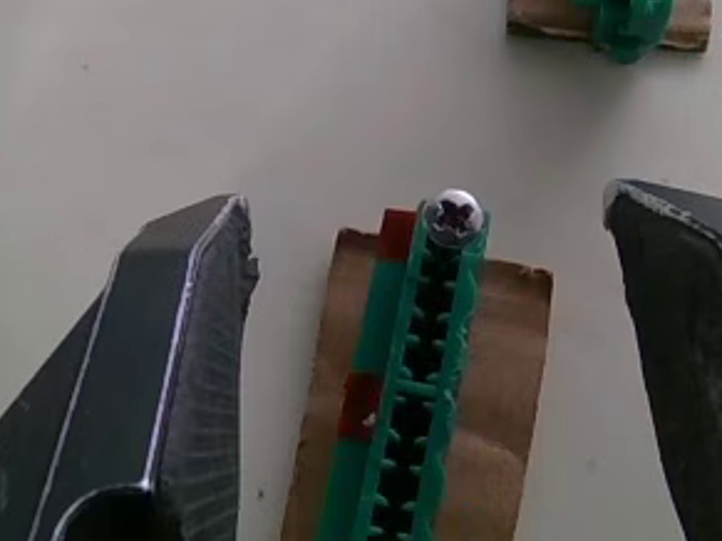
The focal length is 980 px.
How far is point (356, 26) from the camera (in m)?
0.138
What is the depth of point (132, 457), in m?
0.062
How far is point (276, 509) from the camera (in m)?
0.116
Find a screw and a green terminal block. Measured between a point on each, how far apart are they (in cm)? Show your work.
Screw: pixel (457, 217), depth ≈ 10.9 cm
Green terminal block: pixel (408, 371), depth ≈ 10.7 cm
Difference across the image ≈ 1.8 cm
Depth difference = 10.9 - 10.7 = 0.2 cm
Total distance = √(difference across the image² + depth difference²) = √(1.8² + 0.2²) = 1.8 cm
